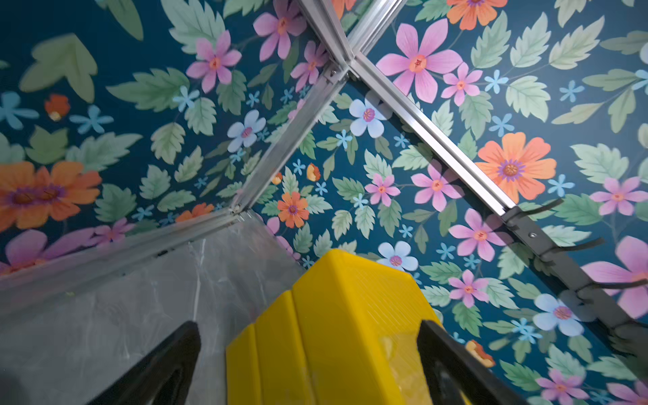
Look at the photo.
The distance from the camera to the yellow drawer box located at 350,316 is 8.1 in.
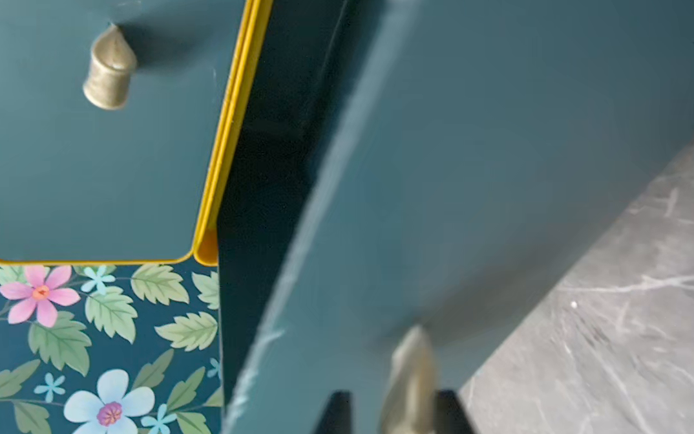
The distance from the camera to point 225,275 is 7.7 in.
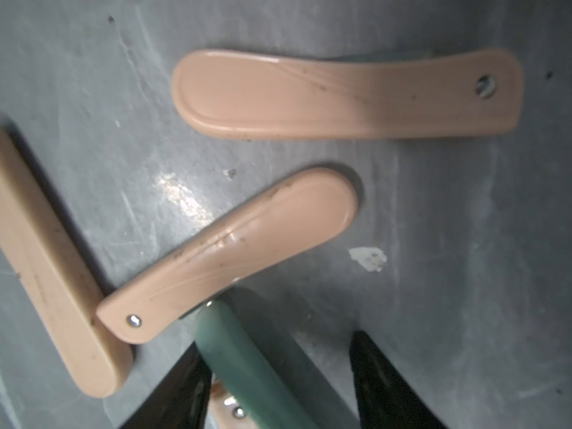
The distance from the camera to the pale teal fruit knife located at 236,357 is 3.1 in.
